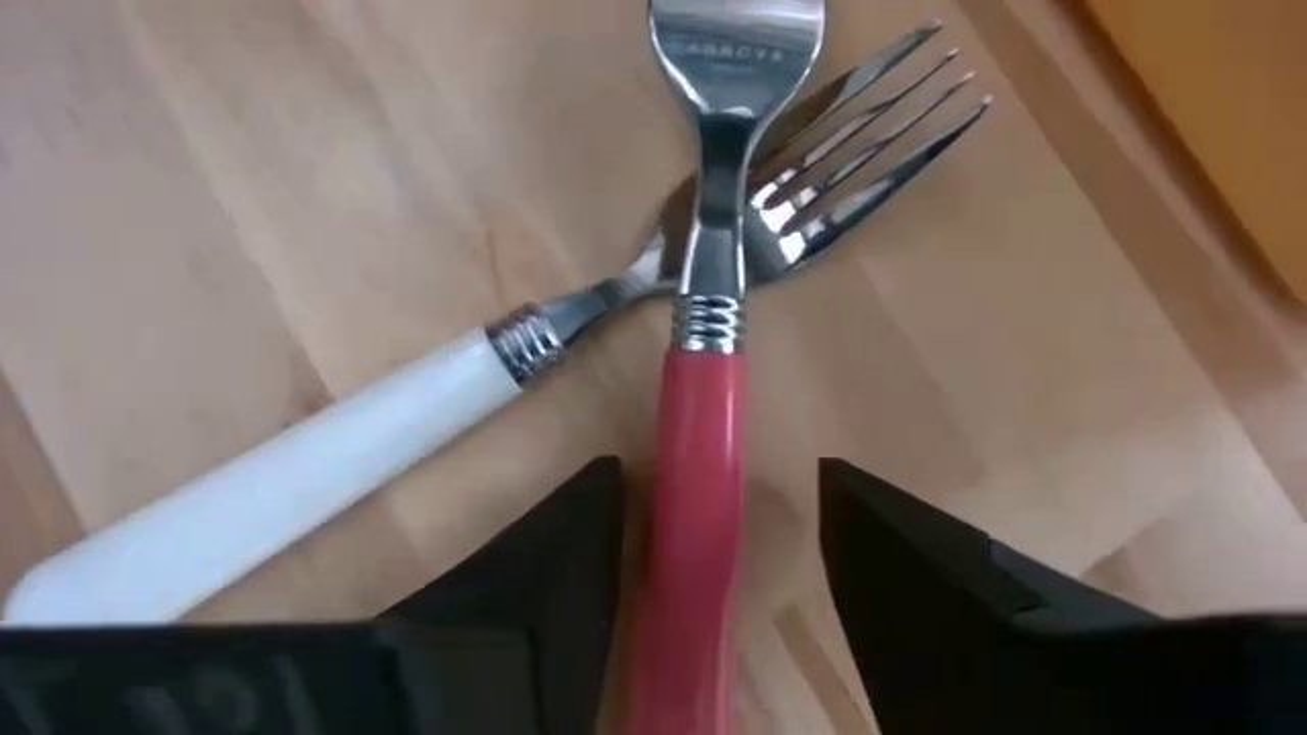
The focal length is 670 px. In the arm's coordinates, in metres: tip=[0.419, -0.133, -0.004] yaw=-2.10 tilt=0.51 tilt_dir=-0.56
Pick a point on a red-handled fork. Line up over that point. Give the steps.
Red-handled fork: pixel (699, 437)
Going straight down, the gripper lands at: (730, 480)
Error right in the image ≈ -0.006 m
Error up in the image ≈ 0.006 m
Image right, in the arm's axes = (cos(yaw), sin(yaw)) = (cos(-2.10), sin(-2.10)) = (-0.505, -0.863)
Image up, in the arm's axes = (-sin(yaw), cos(yaw)) = (0.863, -0.505)
Move = error right × image right + error up × image up = -0.006 × (-0.505, -0.863) + 0.006 × (0.863, -0.505) = (0.008, 0.002) m
Target = tip + move = (0.419, -0.133) + (0.008, 0.002) = (0.427, -0.131) m
Distance to move = √(0.008² + 0.002²) = 0.008 m
Already lined up (within 0.02 m)? 0.008 < 0.02, so yes
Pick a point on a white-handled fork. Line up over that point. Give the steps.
White-handled fork: pixel (309, 480)
Going straight down, the gripper lands at: (730, 480)
Error right in the image ≈ -0.066 m
Error up in the image ≈ 0.000 m
Image right, in the arm's axes = (cos(yaw), sin(yaw)) = (cos(-2.10), sin(-2.10)) = (-0.505, -0.863)
Image up, in the arm's axes = (-sin(yaw), cos(yaw)) = (0.863, -0.505)
Move = error right × image right + error up × image up = -0.066 × (-0.505, -0.863) + 0.000 × (0.863, -0.505) = (0.033, 0.057) m
Target = tip + move = (0.419, -0.133) + (0.033, 0.057) = (0.452, -0.076) m
Distance to move = √(0.033² + 0.057²) = 0.066 m
Already lined up (within 0.02 m)? 0.066 ≥ 0.02, so no
